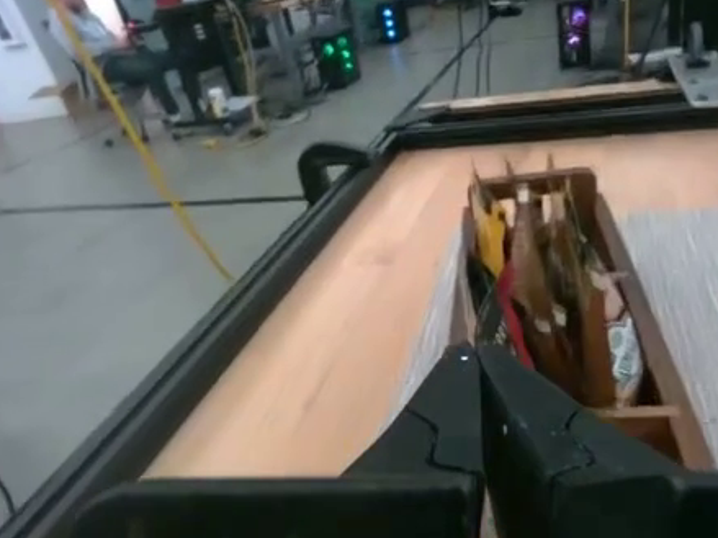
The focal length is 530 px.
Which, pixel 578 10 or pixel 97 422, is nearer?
pixel 97 422

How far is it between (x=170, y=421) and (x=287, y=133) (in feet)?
12.215

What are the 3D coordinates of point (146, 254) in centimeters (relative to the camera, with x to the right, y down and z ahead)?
(-97.9, -6.9, 258.9)

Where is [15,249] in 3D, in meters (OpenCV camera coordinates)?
(-1.827, -0.106, 3.048)

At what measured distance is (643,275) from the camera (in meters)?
0.284

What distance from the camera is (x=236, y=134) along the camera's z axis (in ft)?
13.262

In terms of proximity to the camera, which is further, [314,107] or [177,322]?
[314,107]

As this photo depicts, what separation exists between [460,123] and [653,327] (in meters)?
0.389

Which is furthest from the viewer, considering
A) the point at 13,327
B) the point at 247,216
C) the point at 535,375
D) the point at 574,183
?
the point at 247,216

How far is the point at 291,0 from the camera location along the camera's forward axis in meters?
4.369

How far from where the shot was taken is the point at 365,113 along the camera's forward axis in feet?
12.529

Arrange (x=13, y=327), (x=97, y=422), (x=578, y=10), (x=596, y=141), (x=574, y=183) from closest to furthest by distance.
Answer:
(x=574, y=183) < (x=596, y=141) < (x=97, y=422) < (x=13, y=327) < (x=578, y=10)

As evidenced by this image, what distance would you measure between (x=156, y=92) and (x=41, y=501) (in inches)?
178.79

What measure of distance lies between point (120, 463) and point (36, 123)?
6.410 m

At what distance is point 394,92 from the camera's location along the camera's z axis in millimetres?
4206

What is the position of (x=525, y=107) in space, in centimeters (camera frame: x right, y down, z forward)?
(17.6, -17.1, 54.0)

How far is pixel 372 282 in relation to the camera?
35.0cm

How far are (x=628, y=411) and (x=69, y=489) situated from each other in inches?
8.77

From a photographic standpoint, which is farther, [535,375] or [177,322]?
[177,322]

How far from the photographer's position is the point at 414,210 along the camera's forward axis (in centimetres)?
42.9

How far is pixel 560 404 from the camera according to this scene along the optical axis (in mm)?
73

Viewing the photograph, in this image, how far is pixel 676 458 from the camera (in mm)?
141

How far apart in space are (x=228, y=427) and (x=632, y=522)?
9.75 inches
